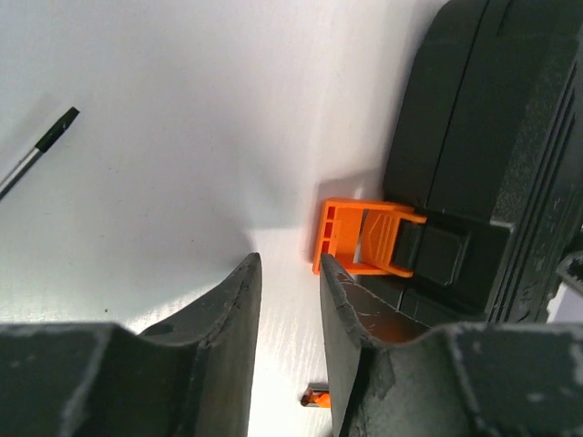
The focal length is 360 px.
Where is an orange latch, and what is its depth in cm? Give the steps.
Location: (342, 231)
Edges: (366, 274), (373, 201)
Span in pixels = √((373 − 366)² + (274 − 201)²) = 73 px
Actual span ≈ 3.6 cm
Distance from the camera = focal length × actual span / span in pixels = 360 × 3.6 / 73 = 17.8 cm
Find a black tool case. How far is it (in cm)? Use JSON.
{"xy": [486, 154], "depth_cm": 15.2}
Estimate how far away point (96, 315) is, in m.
0.117
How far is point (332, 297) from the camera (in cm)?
10.0
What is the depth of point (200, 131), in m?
0.120
